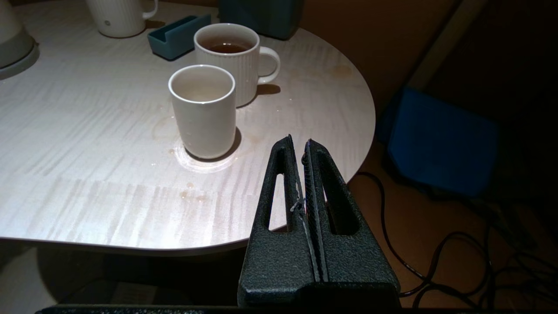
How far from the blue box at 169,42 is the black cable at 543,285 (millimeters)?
933 mm
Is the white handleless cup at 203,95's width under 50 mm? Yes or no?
no
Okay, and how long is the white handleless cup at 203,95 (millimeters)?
116 mm
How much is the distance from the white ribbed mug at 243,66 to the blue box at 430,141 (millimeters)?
602 mm
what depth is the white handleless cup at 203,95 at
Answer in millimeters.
358 mm
